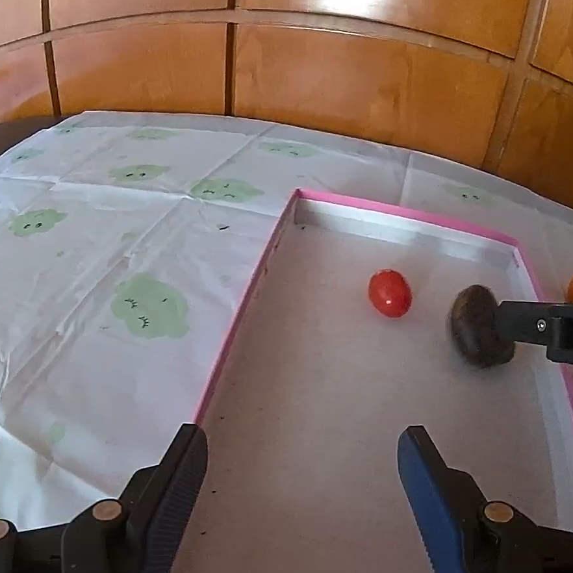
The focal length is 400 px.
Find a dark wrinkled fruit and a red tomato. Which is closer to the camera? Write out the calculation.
Dark wrinkled fruit: pixel (471, 320), depth ≈ 20.8 cm
Red tomato: pixel (388, 288), depth ≈ 23.6 cm
Comparison: 20.8 < 23.6
Answer: dark wrinkled fruit
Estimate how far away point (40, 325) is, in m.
0.22
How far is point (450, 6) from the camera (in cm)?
34.1
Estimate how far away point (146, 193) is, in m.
0.34
